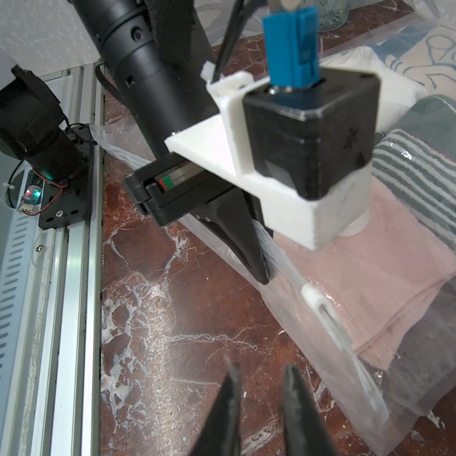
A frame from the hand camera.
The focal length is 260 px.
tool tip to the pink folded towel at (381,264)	219 mm
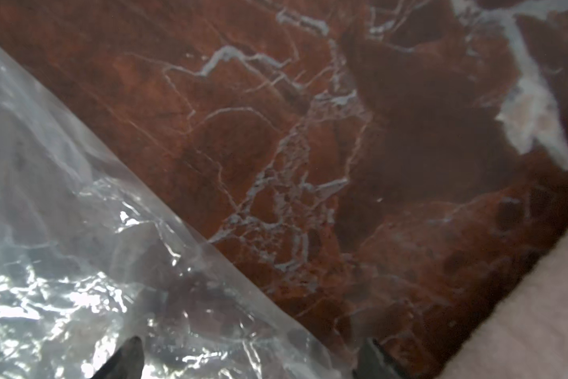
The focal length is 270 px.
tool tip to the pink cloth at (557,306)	91 mm
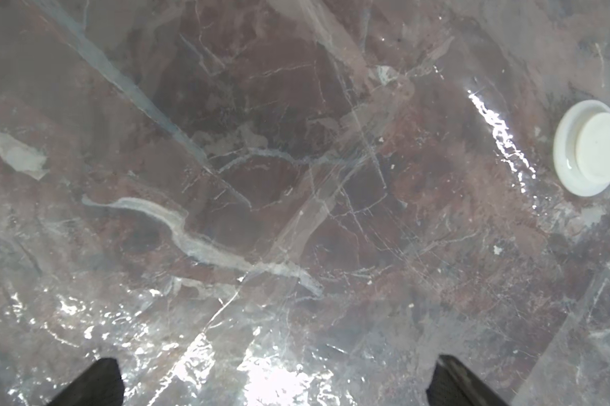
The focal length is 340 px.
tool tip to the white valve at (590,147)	222 mm
